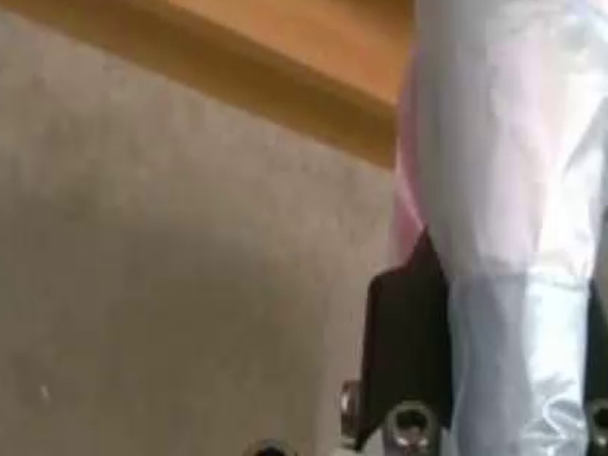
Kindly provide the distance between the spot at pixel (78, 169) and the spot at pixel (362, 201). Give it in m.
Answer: 0.198 m
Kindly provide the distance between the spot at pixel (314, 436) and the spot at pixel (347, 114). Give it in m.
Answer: 0.170 m
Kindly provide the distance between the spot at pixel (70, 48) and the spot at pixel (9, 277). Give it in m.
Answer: 0.125 m
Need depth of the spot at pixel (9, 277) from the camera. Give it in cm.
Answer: 42.1 cm
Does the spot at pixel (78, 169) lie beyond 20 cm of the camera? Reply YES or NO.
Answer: YES
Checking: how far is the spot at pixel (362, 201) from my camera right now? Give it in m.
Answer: 0.541 m
